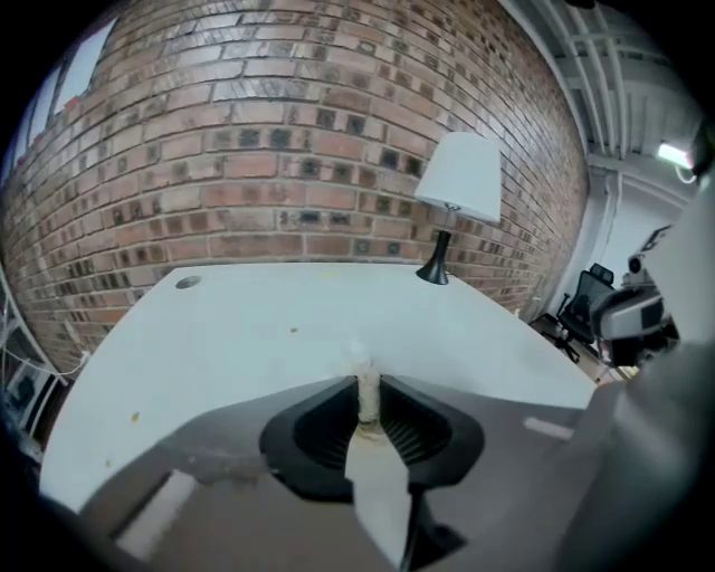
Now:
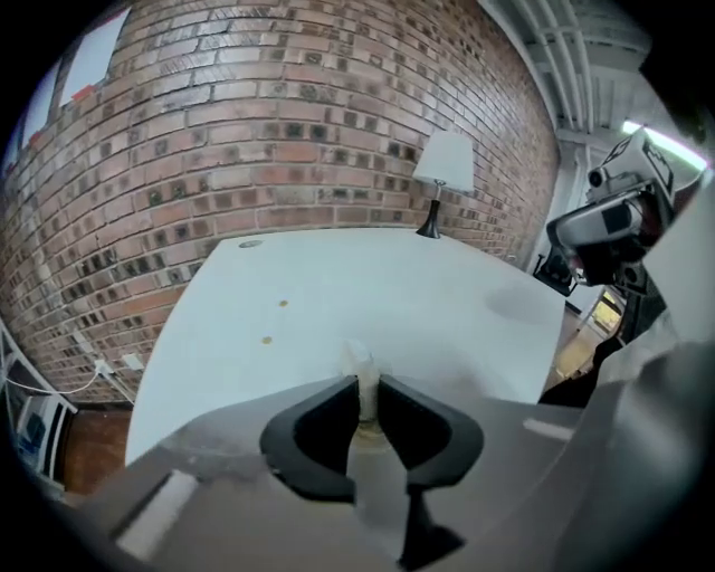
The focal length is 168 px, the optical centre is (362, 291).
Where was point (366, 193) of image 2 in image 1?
[348, 218]
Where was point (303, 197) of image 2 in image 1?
[261, 222]
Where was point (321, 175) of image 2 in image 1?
[283, 194]
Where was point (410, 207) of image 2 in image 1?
[412, 237]
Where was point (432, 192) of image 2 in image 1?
[443, 219]
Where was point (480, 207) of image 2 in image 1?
[506, 239]
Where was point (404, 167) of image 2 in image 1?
[405, 183]
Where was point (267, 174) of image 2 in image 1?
[217, 194]
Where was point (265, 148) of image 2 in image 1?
[215, 162]
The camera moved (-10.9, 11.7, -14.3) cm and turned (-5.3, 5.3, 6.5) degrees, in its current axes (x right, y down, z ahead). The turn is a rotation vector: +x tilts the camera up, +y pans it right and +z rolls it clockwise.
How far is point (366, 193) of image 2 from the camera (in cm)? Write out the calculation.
Match in image 1: (348, 218)
Lens distortion: too large to triangulate
Estimated depth ≈ 52.5 cm
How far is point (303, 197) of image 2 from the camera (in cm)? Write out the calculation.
Match in image 1: (261, 222)
Lens distortion: too large to triangulate
Estimated depth ≈ 44.4 cm
